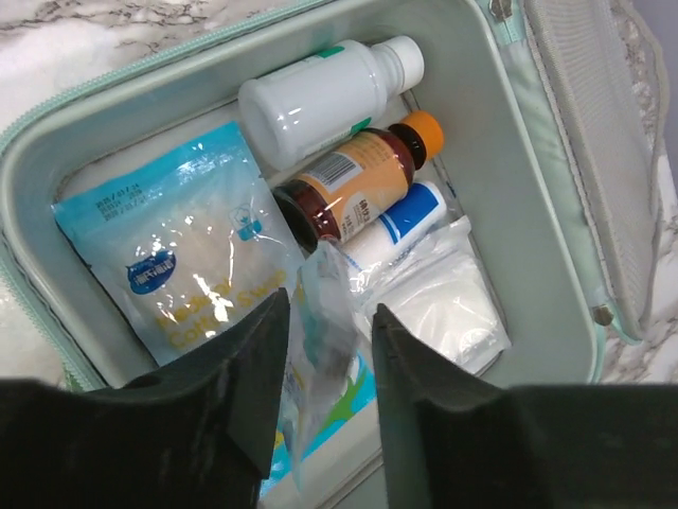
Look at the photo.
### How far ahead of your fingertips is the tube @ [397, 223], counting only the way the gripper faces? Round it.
9 cm.

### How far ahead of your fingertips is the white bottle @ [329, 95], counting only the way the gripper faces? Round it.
11 cm.

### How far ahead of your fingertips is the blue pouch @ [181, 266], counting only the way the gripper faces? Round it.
4 cm.

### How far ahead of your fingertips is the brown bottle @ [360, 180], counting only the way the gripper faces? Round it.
8 cm.

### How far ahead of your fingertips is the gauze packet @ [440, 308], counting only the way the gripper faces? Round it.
6 cm.

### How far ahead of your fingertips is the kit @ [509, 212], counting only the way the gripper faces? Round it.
10 cm.

